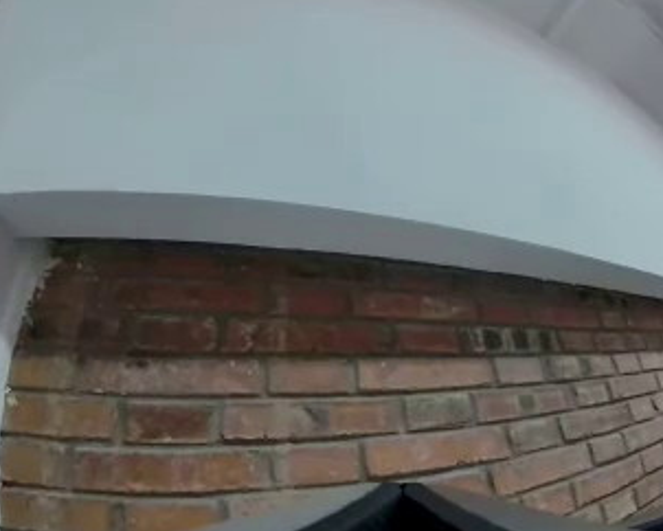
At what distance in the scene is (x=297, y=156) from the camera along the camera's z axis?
414mm

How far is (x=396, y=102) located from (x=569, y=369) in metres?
0.597

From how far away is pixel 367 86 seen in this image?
536 millimetres

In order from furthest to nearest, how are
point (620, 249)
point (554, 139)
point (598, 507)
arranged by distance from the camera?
1. point (554, 139)
2. point (620, 249)
3. point (598, 507)

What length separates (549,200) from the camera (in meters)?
0.516

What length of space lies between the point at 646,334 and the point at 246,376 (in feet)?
3.199

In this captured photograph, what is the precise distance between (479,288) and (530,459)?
0.320 m

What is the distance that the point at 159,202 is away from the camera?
0.375m

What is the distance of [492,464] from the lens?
1.293ft

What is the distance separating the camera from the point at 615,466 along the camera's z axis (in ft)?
1.342

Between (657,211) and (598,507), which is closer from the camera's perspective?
(598,507)

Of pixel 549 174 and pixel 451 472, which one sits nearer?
pixel 451 472

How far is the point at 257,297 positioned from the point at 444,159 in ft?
1.138

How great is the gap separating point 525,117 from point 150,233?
0.777 metres

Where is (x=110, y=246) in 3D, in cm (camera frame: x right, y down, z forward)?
(-33.6, -3.6, 48.1)

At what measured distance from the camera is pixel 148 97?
41.2cm

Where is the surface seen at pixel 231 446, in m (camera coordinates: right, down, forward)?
(-0.128, 0.213, 0.364)

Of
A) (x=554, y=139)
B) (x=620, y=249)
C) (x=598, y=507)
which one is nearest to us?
(x=598, y=507)

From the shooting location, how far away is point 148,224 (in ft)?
1.337

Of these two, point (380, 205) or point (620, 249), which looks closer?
point (380, 205)

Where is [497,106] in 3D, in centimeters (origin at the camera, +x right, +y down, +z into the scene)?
(34.5, -36.2, 64.2)

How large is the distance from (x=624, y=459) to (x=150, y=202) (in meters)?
0.903

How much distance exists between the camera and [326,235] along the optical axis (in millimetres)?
445
